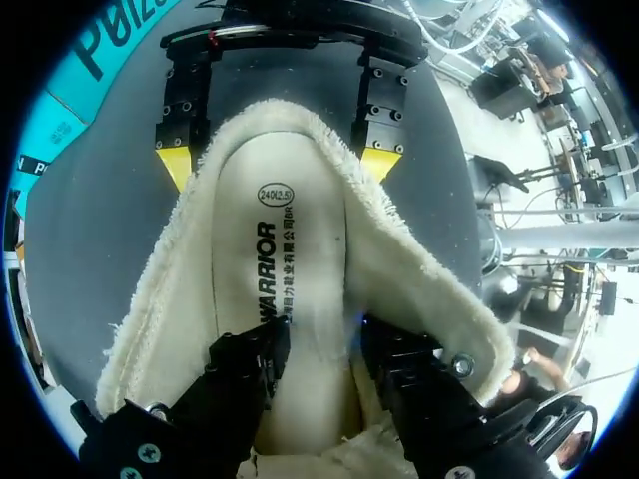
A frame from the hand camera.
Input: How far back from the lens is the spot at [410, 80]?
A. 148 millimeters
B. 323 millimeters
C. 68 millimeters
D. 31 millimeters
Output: A.
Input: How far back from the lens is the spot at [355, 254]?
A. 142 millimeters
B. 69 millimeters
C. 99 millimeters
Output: C.
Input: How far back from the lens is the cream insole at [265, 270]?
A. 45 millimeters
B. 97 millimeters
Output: B.
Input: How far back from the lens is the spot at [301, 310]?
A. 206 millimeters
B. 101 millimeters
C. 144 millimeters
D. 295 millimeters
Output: B.
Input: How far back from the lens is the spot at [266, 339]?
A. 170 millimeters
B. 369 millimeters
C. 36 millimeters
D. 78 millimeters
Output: D.
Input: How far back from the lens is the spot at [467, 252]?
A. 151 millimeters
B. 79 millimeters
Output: A.
